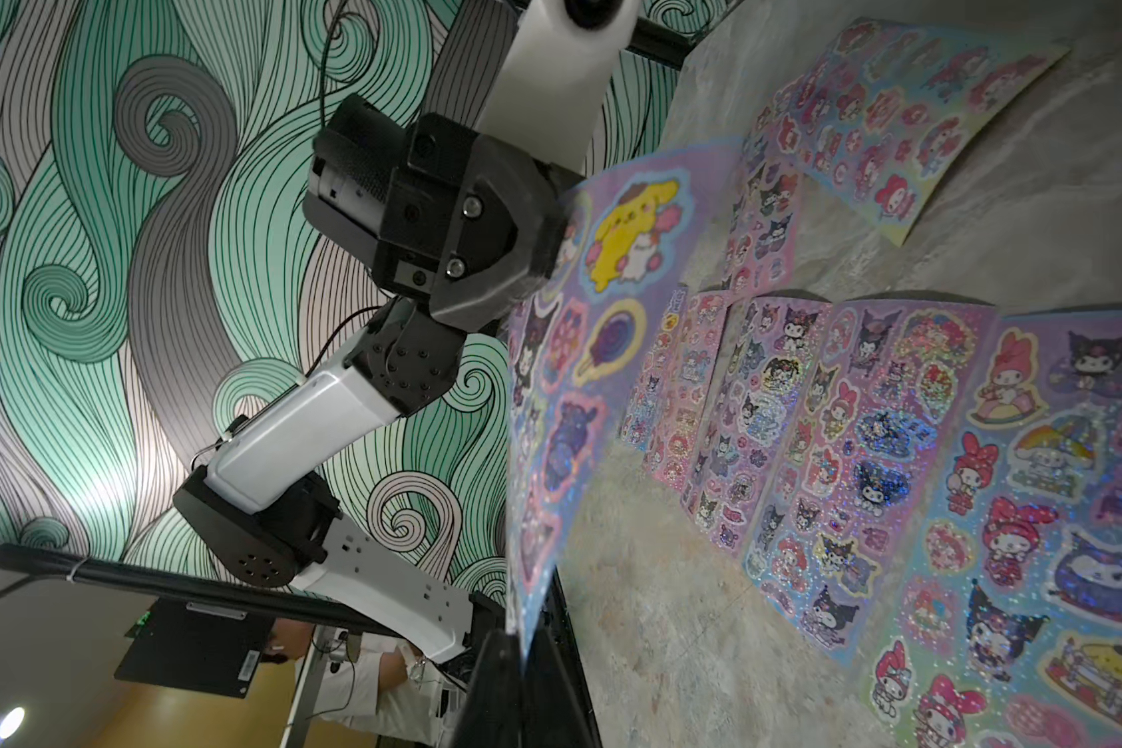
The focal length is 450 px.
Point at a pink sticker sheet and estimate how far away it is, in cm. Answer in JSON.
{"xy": [893, 370], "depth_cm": 21.8}
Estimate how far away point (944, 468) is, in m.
0.189
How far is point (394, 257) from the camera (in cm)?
20.3
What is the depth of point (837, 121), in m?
0.286
